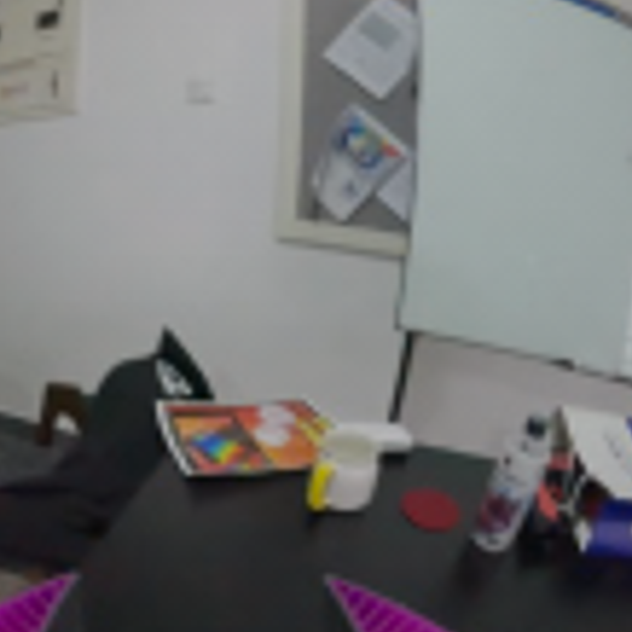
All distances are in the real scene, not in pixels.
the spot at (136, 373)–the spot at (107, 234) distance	0.81 m.
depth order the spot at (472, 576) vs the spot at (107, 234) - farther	The spot at (107, 234).
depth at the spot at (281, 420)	0.88 m.
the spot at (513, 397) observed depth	1.58 m.
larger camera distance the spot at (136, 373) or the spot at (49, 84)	The spot at (49, 84).
